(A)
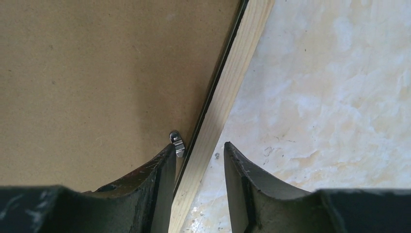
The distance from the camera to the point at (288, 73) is 15.9 centimeters.
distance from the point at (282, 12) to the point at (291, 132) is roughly 9.4 centimeters
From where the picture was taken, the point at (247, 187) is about 7.5 centimeters away.
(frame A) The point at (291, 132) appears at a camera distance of 17.9 centimeters.
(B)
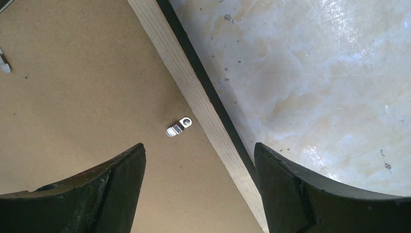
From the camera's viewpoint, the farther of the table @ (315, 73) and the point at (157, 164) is the point at (157, 164).
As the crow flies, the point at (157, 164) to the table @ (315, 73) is 14.9 centimeters.
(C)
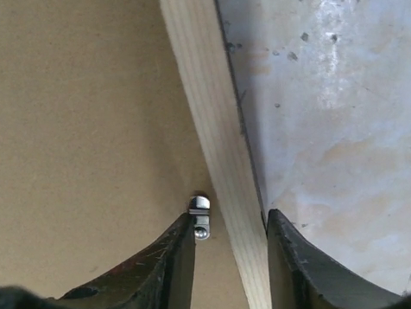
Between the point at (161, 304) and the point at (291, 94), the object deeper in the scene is the point at (291, 94).
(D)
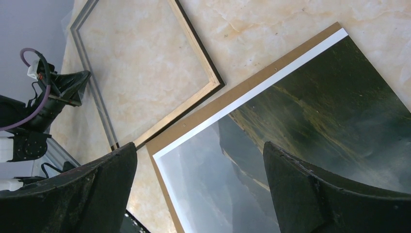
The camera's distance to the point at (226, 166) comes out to 36.2 centimeters.
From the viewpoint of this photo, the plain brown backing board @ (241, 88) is 34.8 centimeters away.
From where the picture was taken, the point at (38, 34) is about 63.4 centimeters away.
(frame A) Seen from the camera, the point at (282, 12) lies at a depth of 14.2 centimeters.
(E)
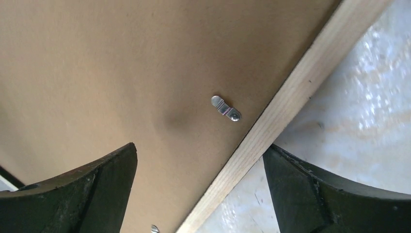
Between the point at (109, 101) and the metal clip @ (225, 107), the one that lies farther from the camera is the point at (109, 101).
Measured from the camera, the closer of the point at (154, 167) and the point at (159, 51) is the point at (159, 51).
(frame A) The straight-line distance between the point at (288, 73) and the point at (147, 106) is 10.8 centimeters.
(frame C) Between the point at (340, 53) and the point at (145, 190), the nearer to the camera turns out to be the point at (340, 53).
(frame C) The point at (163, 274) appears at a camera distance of 8.6 centimeters.
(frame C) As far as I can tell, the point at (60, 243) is 17.2 centimeters from the camera.
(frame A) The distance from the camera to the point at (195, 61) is 13.6 centimeters.
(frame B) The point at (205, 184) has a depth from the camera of 19.7 centimeters.
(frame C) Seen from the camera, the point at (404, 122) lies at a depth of 13.7 centimeters.
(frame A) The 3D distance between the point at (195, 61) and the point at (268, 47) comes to 5.5 centimeters.
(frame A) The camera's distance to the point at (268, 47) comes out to 14.9 centimeters.
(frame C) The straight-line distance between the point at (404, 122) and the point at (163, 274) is 10.7 centimeters.
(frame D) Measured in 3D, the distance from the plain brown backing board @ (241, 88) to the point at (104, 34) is 42.1 centimeters.
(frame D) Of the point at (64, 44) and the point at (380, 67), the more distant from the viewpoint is the point at (64, 44).
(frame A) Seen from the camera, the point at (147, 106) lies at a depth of 14.0 centimeters.
